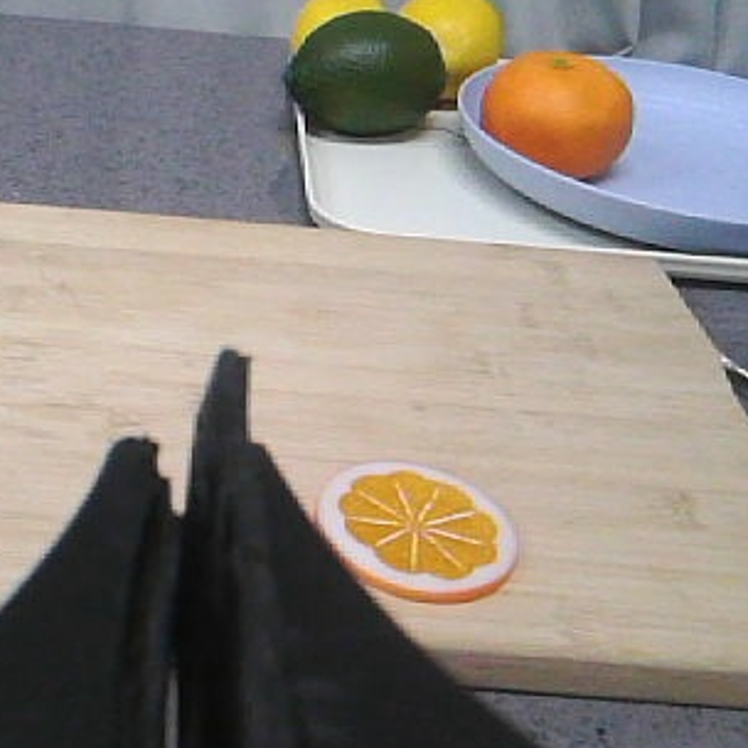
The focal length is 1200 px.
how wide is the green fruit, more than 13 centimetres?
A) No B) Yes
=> A
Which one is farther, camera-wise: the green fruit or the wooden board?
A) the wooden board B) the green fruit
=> B
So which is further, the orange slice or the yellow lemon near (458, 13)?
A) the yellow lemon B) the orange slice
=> A
